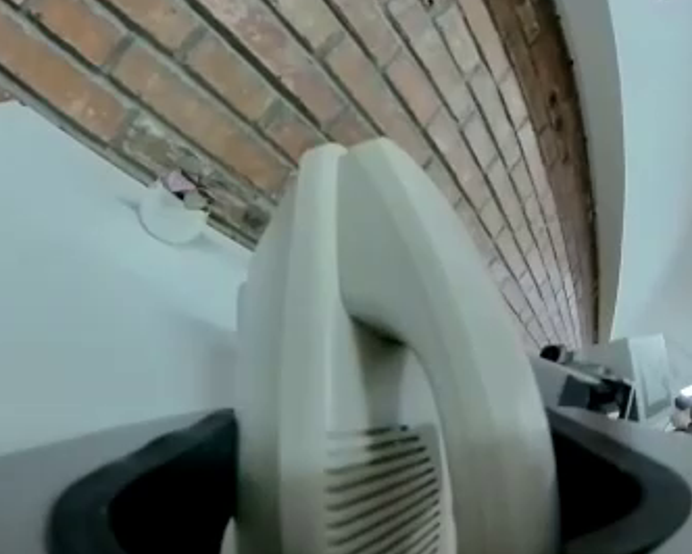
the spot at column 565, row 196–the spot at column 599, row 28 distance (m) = 0.48
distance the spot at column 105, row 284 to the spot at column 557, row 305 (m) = 1.38
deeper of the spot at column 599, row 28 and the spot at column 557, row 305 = spot at column 557, row 305
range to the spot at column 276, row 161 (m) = 0.38
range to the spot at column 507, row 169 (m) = 0.58
